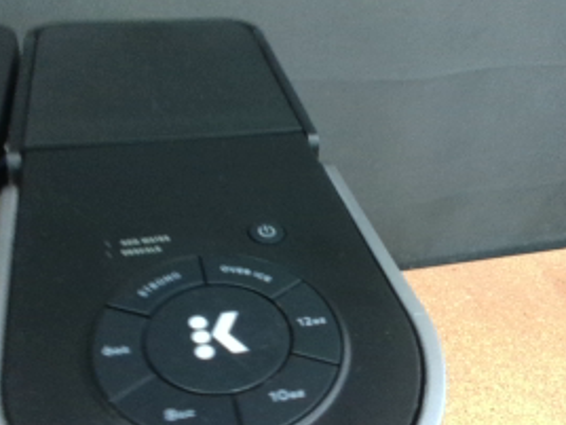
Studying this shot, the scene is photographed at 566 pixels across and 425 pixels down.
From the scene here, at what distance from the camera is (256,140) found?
259mm

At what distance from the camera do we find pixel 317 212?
8.82 inches

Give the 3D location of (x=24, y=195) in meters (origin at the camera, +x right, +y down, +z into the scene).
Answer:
(-0.087, -0.006, 0.219)

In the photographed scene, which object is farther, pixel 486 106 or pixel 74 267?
pixel 486 106

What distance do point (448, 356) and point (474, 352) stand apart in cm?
2.6

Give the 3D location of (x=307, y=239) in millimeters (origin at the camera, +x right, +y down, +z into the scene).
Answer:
(8, 9, 211)

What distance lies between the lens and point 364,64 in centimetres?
56.5

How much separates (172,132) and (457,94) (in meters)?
0.413

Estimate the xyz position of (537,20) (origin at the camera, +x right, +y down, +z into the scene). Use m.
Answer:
(0.231, -0.174, 0.596)

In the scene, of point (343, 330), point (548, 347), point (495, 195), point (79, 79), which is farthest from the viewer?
point (495, 195)

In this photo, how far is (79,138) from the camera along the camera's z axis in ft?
0.821

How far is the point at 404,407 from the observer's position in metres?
0.160

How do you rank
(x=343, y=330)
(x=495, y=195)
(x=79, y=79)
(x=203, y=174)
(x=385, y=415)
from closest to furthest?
1. (x=385, y=415)
2. (x=343, y=330)
3. (x=203, y=174)
4. (x=79, y=79)
5. (x=495, y=195)

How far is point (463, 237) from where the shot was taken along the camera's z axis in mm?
706

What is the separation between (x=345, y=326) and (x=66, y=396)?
7.5cm

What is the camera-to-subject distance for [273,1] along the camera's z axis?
0.519m

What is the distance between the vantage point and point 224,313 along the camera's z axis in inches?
7.10

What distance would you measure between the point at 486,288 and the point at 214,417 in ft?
1.812

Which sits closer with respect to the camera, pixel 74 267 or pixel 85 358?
pixel 85 358

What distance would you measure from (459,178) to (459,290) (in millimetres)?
113

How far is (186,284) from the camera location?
0.618ft

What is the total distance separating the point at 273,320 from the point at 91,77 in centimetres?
16.6
